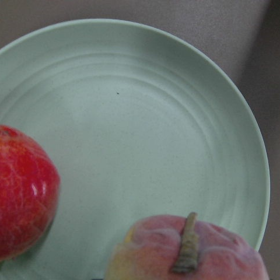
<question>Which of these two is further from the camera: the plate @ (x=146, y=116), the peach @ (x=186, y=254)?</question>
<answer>plate</answer>
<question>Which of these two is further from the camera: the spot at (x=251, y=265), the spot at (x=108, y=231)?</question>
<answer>spot at (x=108, y=231)</answer>
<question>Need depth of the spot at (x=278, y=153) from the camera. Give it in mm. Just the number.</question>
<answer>217</answer>
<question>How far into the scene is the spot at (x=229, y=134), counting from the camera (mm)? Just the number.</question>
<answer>200</answer>
